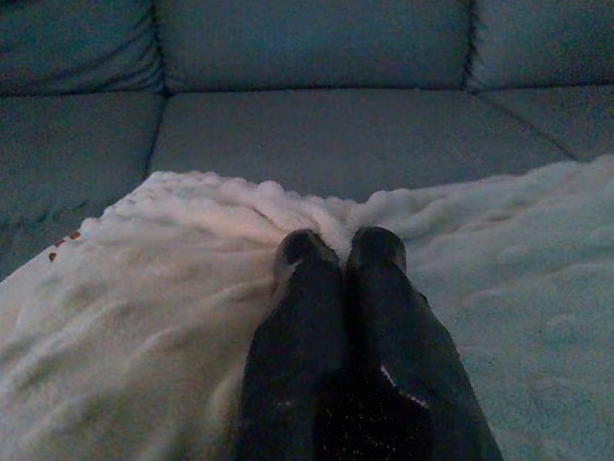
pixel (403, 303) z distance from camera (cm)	7
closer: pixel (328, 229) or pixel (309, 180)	pixel (328, 229)
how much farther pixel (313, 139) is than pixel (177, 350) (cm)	42
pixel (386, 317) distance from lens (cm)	6
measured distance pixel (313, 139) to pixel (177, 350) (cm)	44
